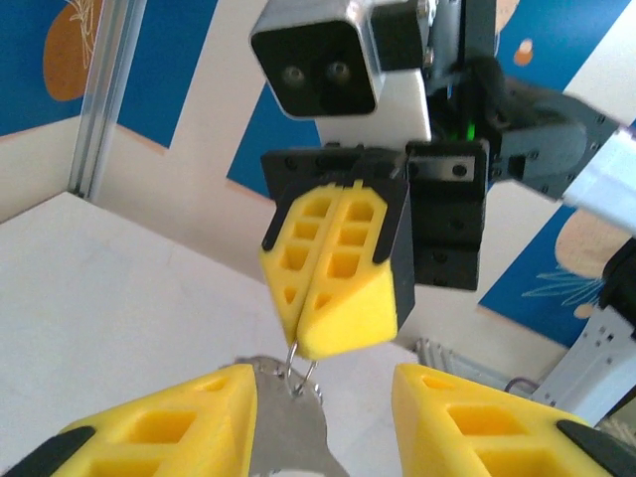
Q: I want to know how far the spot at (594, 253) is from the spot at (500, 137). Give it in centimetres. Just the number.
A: 64.1
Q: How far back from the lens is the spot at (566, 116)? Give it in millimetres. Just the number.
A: 224
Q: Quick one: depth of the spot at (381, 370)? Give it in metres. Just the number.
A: 0.672
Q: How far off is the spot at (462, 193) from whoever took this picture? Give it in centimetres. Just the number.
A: 17.0
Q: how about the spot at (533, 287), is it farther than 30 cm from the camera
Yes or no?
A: Yes
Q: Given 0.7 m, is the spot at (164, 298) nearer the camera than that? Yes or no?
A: Yes
